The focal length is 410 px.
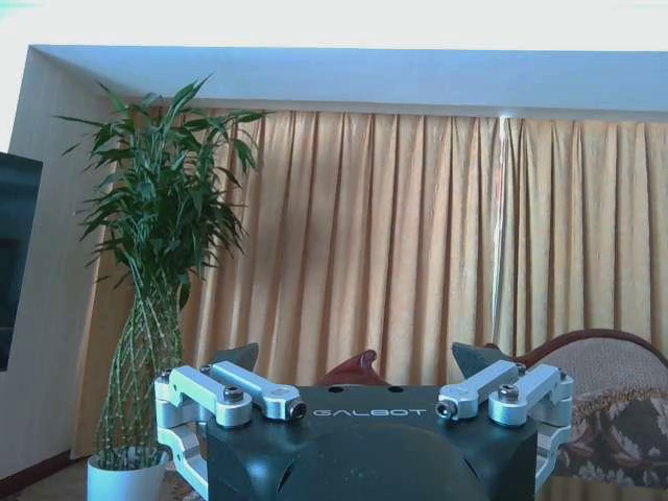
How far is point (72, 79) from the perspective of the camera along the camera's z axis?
7.740 ft

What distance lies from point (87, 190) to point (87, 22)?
96.0cm

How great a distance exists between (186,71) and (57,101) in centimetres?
75.0

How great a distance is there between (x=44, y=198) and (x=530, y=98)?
107.02 inches

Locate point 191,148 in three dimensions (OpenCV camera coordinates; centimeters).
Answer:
(-74.3, -55.3, 211.1)

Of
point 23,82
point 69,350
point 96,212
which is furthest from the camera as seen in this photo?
point 69,350

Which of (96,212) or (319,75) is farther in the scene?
(319,75)

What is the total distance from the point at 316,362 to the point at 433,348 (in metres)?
0.708

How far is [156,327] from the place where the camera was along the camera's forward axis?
1904mm

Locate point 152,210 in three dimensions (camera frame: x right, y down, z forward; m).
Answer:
(-0.822, -0.205, 1.841)

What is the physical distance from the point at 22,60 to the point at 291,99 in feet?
4.524

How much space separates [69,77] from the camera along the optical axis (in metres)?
2.336

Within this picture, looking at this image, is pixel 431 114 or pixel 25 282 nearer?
pixel 25 282

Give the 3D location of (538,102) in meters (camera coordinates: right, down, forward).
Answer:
(1.124, -0.853, 2.273)

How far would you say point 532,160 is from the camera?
8.432 ft

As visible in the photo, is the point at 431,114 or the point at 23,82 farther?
the point at 431,114

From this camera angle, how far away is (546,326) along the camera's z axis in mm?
2445

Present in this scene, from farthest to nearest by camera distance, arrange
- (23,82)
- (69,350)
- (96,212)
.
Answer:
(69,350) → (23,82) → (96,212)

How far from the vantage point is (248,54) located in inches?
79.29

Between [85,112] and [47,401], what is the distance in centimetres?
171.8

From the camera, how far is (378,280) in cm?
252.5

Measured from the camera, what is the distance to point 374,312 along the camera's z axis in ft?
8.216

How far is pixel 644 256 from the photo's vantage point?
2.418 meters
